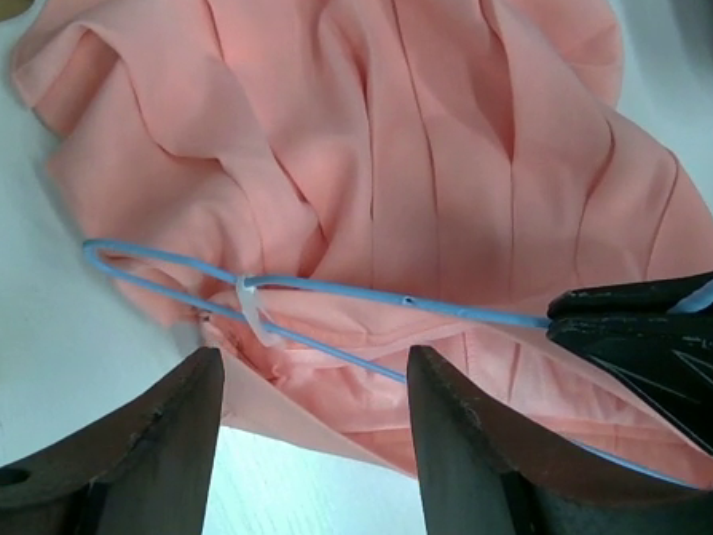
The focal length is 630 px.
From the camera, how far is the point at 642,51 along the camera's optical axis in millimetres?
434

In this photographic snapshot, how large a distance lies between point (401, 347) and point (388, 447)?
0.065m

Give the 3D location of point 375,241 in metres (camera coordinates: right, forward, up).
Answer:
(0.010, 0.330, 0.013)

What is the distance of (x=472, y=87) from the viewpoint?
35.3cm

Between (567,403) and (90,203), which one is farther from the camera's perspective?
(567,403)

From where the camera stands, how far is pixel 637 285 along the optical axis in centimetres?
21.5

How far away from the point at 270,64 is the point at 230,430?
0.199 meters

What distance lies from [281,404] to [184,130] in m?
0.146

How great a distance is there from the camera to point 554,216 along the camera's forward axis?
1.146 ft

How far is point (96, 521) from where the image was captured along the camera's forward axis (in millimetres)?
62

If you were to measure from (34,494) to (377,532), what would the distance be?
1.120 ft

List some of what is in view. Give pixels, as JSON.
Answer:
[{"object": "light blue wire hanger", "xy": [386, 296]}]

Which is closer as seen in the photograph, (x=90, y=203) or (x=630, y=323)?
(x=630, y=323)

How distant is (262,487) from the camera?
347 mm

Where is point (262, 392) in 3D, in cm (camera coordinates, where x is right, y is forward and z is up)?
(-4.7, 30.5, -6.2)

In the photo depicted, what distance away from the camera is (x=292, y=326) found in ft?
0.995

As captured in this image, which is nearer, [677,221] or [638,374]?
[638,374]

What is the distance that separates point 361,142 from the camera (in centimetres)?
32.4
